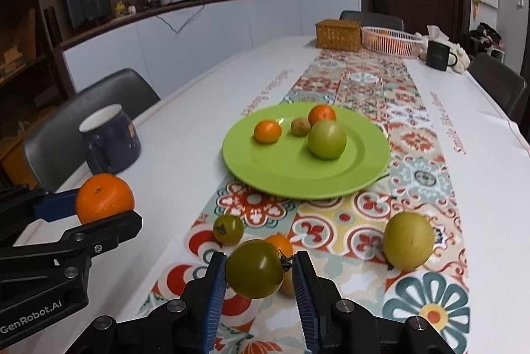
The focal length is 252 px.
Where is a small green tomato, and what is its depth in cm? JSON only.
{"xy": [229, 228], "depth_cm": 22.1}
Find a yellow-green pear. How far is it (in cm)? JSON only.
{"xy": [408, 240], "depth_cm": 17.0}
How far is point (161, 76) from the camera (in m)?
1.09
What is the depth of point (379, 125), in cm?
37.0
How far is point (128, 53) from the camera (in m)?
0.87
